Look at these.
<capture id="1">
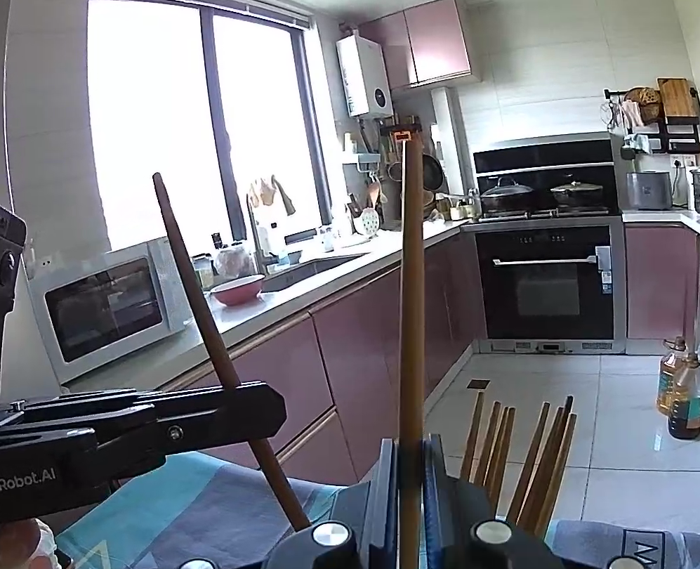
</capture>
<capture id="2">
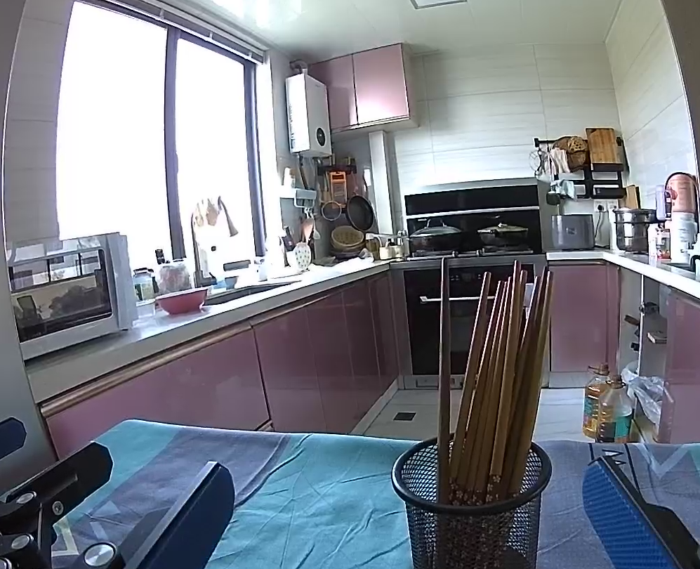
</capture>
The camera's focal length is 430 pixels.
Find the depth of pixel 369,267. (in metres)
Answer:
2.23 m
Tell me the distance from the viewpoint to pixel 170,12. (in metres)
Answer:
1.68 m
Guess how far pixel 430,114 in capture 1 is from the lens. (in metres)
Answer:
2.79 m
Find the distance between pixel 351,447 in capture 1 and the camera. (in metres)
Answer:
1.38 m
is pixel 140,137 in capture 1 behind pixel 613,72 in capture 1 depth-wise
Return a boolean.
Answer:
false
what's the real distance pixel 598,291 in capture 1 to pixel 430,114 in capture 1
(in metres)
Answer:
1.62 m
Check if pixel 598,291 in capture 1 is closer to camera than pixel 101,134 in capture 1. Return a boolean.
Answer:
false
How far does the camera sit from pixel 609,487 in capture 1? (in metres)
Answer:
1.15 m
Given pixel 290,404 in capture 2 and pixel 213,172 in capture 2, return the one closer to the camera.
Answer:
pixel 290,404 in capture 2
